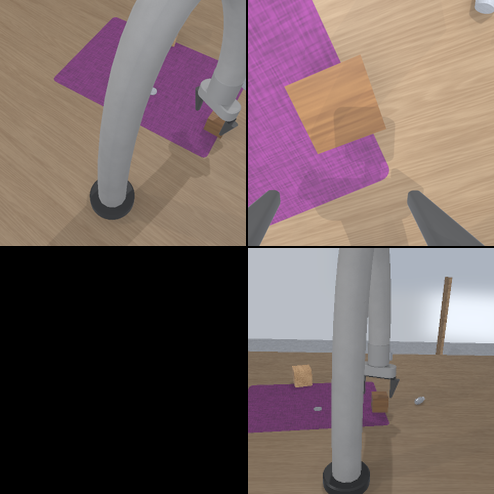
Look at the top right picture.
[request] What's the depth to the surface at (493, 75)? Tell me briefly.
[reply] The camera sees the surface at (493, 75) at a depth of 157 millimeters.
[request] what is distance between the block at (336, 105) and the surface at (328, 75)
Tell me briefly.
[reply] The block at (336, 105) and the surface at (328, 75) are 17 millimeters apart.
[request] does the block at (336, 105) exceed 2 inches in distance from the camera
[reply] Yes.
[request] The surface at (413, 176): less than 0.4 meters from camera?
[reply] Yes.
